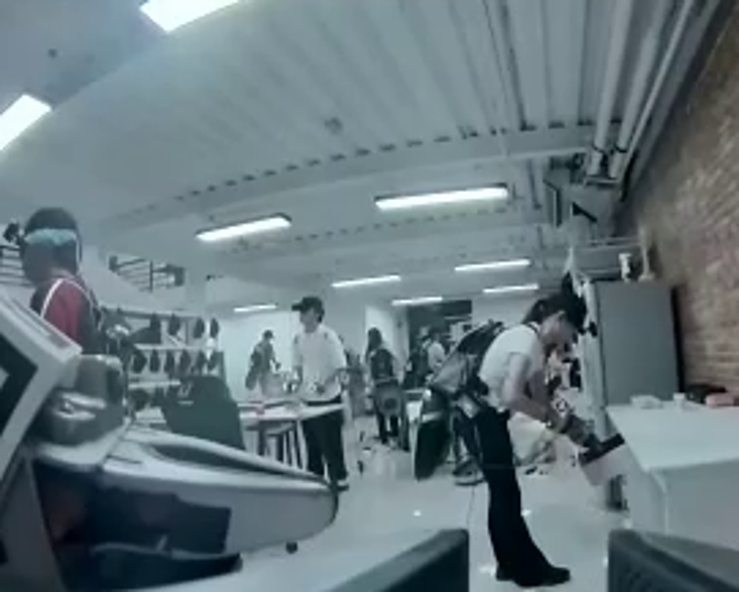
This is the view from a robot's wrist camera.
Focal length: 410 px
Depth ordering question: the spot at (713, 276) in front of the spot at (399, 328) relative to the camera?
Yes.
The spot at (451, 167) or the spot at (334, 105), which one's closer?
The spot at (334, 105).
Depth to the spot at (320, 437), please. I need it in metres.
3.24 m.
From where this photo was taken, how far away is the spot at (557, 189) (metres)?
3.61 m.
